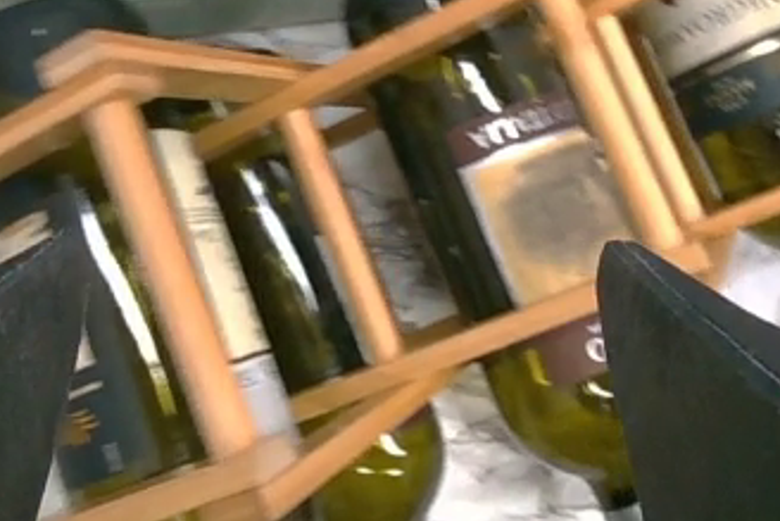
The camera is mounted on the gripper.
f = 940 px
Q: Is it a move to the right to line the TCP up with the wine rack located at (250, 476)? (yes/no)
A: no
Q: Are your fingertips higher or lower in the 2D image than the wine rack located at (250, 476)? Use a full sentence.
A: In the 2D image, the fingertips appear higher than the wine rack located at (250, 476).
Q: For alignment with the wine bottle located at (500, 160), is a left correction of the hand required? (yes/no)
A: no
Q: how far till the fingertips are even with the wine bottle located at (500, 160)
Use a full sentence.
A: To be level with the wine bottle located at (500, 160), the gripper must still advance 133 mm.
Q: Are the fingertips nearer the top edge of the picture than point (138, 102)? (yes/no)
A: No.
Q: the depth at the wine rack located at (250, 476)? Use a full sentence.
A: The wine rack located at (250, 476) appears at a camera distance of 226 mm.
